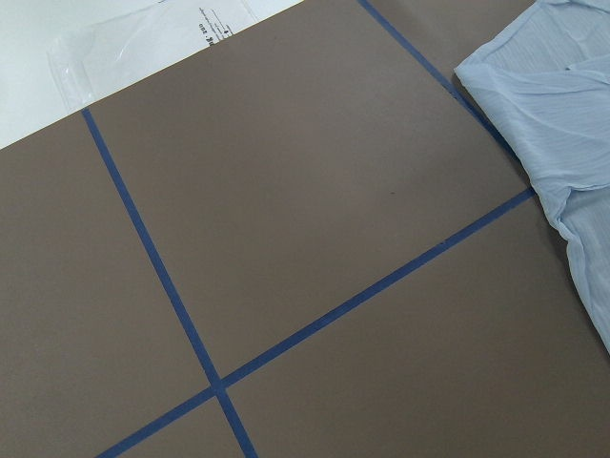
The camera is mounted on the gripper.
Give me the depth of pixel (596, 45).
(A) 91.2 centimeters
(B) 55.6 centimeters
B
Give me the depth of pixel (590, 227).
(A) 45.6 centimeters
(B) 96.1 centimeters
A
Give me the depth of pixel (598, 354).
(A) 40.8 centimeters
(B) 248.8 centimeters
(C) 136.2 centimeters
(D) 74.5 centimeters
A
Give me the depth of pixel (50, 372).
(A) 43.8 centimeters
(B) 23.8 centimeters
A
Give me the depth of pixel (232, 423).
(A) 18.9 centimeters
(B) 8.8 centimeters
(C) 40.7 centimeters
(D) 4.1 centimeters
C
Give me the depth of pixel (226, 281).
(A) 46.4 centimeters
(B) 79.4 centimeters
A
